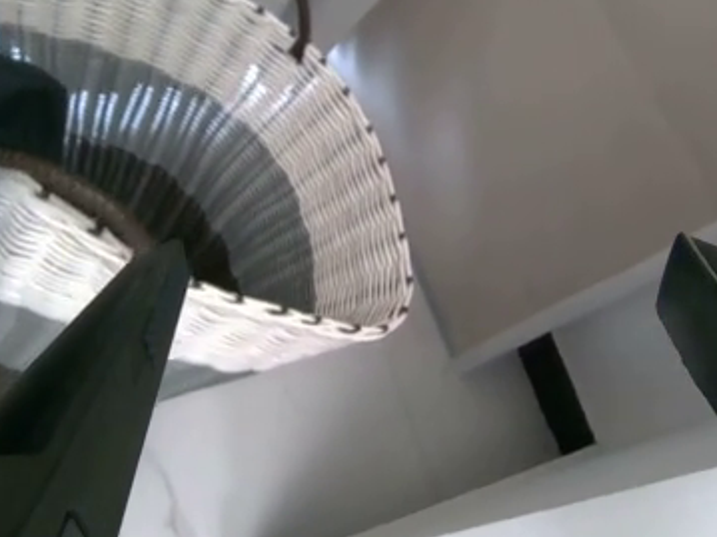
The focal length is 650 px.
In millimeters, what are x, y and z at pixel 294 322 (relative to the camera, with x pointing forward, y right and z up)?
(530, -52, -44)

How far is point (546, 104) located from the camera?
111.5cm

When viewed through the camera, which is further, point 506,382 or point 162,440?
point 506,382

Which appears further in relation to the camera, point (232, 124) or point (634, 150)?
point (634, 150)

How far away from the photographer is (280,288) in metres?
0.782

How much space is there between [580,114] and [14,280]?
894 mm

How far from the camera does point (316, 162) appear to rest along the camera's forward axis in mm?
719

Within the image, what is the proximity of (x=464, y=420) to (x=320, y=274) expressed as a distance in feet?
2.163

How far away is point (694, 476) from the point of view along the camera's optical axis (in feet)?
1.277

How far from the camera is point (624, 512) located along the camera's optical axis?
1.384 feet

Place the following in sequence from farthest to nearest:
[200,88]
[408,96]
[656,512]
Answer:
[408,96] > [200,88] > [656,512]

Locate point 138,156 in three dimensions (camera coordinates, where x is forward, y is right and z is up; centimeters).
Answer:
(82.2, -27.7, 14.2)

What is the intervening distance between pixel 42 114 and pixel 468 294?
3.005 feet

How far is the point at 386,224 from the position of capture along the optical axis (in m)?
0.657

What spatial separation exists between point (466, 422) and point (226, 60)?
2.796ft

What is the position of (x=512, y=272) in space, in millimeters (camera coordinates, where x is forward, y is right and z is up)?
(1176, 281, -7)

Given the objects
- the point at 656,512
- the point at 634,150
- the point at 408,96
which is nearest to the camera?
the point at 656,512

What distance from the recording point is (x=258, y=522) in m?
0.937

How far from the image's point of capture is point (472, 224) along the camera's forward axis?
1.233 metres

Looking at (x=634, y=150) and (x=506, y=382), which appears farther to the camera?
(x=506, y=382)

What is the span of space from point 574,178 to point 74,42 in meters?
0.780

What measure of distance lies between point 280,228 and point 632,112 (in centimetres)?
60.9

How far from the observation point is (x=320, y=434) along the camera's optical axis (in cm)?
105.4
